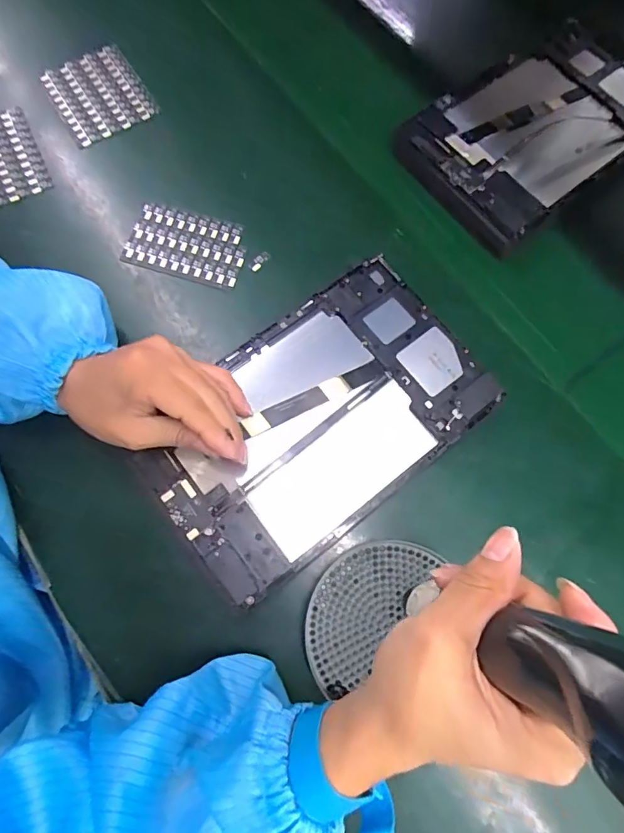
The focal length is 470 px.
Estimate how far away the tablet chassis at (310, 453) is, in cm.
33.5
